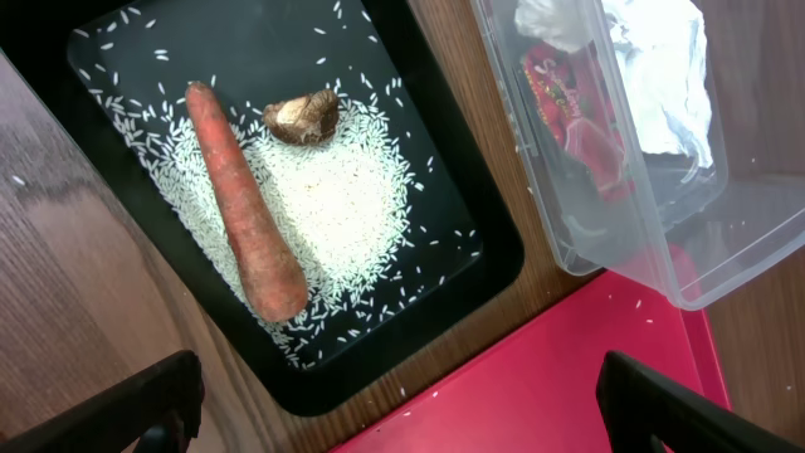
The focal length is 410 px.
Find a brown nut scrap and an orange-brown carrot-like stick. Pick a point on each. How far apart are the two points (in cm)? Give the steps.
Brown nut scrap: at (299, 118), depth ≈ 22.8 cm
Orange-brown carrot-like stick: at (272, 276), depth ≈ 22.8 cm
Gap in the image plane ≈ 8.9 cm
Depth gap = 22.8 − 22.8 = 0.0 cm
Total distance = √(gap in the image plane² + depth gap²) = √(8.9² + 0.0²) = 8.9 cm
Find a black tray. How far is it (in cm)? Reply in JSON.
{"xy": [311, 390], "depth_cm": 27.0}
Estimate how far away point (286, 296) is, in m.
0.23
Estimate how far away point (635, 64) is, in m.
0.30
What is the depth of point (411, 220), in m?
0.29
